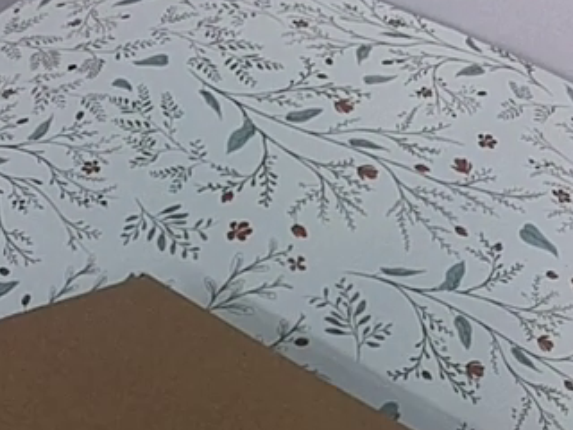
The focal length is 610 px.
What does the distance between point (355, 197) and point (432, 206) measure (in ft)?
0.18

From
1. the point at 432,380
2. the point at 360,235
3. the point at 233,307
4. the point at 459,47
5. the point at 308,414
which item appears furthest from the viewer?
the point at 459,47

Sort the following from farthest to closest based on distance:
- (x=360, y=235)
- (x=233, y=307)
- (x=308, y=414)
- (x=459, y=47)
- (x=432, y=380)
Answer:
(x=459, y=47), (x=360, y=235), (x=233, y=307), (x=432, y=380), (x=308, y=414)

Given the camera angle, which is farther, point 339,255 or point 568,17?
point 568,17

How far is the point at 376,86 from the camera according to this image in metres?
0.50

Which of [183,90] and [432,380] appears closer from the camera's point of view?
[432,380]

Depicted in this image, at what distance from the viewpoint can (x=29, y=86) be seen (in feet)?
1.65

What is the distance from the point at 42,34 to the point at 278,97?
10.11 inches

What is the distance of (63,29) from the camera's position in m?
0.56

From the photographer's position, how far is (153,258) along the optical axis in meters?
0.39

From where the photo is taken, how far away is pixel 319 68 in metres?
0.52

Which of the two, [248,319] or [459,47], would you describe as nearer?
[248,319]

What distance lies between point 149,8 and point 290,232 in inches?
12.52

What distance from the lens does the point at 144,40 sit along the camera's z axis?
1.791 ft

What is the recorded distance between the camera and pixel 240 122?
47.0cm

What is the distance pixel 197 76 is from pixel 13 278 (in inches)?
9.13

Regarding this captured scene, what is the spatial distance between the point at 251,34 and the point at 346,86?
4.43 inches

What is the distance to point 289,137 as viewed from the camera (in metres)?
0.46

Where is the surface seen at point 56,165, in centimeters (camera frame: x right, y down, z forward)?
(-17.3, -4.0, 43.9)

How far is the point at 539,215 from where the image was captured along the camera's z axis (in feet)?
1.38

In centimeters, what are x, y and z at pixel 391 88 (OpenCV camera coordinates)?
(8.7, -10.7, 50.5)

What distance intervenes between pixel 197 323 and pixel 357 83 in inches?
11.22

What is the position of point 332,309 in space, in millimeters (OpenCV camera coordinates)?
(27, 56, 364)
